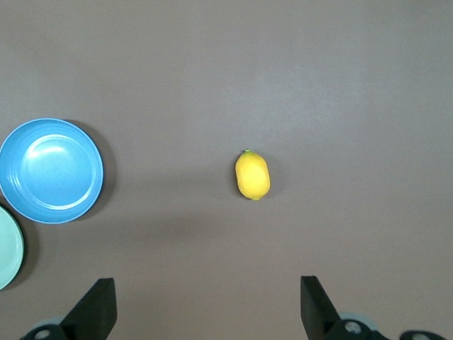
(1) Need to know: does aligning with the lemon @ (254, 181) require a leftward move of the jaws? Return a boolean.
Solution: False
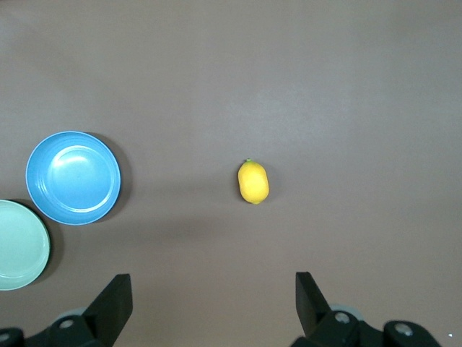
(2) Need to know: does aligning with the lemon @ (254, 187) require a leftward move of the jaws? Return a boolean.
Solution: False
